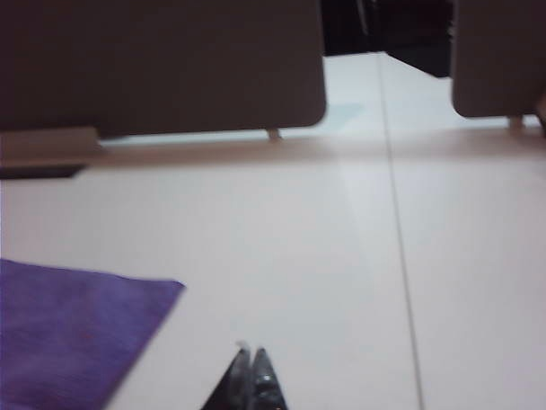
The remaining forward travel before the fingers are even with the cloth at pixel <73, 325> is 18.7 cm.
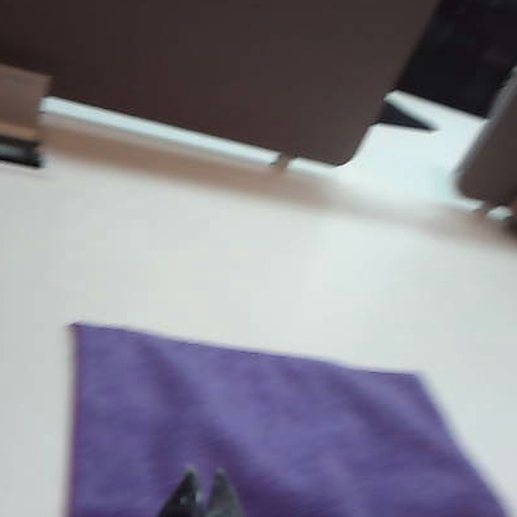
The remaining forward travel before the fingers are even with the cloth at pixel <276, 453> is 19.8 cm.
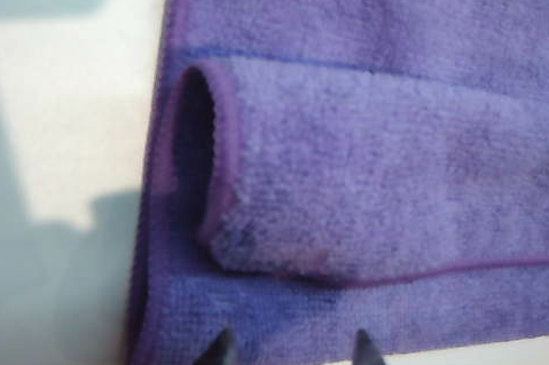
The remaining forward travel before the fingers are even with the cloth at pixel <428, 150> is 6.1 cm.
